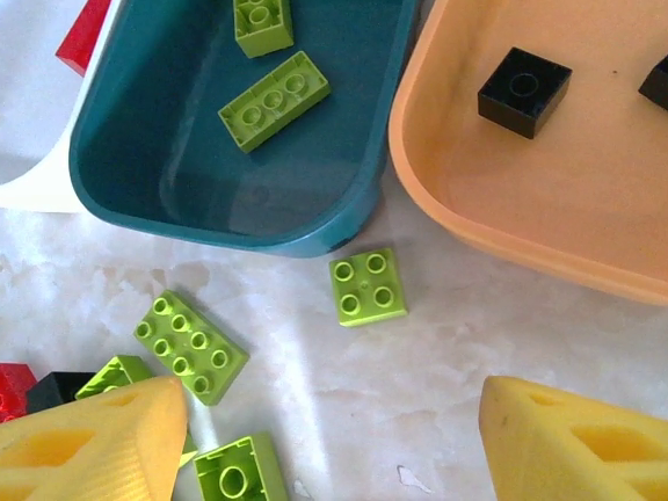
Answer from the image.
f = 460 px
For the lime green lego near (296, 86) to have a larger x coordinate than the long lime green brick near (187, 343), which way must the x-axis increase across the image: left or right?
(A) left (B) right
B
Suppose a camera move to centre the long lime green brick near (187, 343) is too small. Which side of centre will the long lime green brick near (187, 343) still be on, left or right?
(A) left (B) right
A
